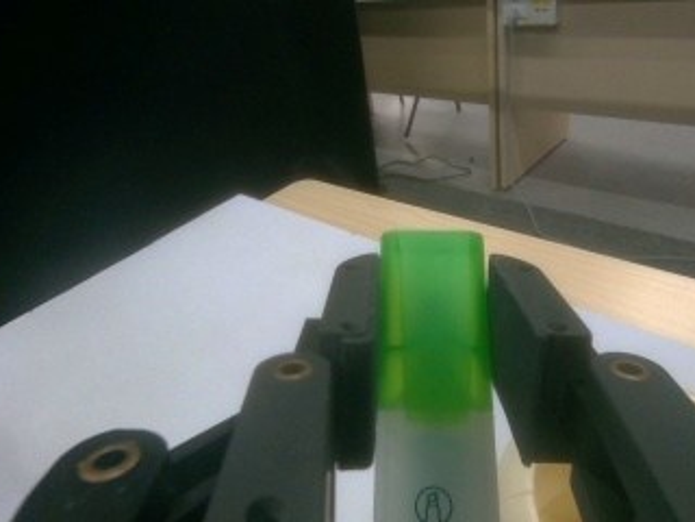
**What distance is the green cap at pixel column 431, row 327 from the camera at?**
Roughly 0.091 meters.

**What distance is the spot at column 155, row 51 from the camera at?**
Roughly 0.990 meters.

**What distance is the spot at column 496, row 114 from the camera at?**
Roughly 1.602 meters.

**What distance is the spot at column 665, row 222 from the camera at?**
Roughly 1.420 meters.

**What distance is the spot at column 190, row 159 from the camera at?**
Roughly 1.107 meters.

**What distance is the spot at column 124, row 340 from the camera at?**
Roughly 0.404 meters.

